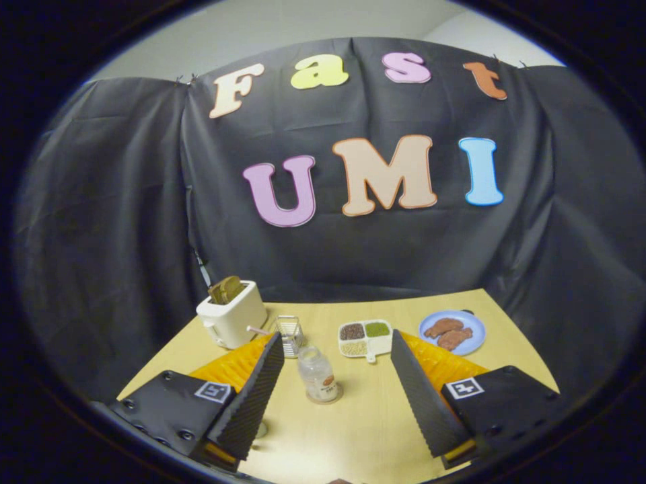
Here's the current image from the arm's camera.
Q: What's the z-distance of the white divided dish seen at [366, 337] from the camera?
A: 54.5 centimetres
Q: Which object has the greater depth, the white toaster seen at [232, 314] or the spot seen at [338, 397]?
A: the white toaster
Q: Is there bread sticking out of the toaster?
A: Yes, there is.
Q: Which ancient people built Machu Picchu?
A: The Inca built Machu Picchu.
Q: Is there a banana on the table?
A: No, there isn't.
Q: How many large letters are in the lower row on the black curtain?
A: There are three letters in the lower row.
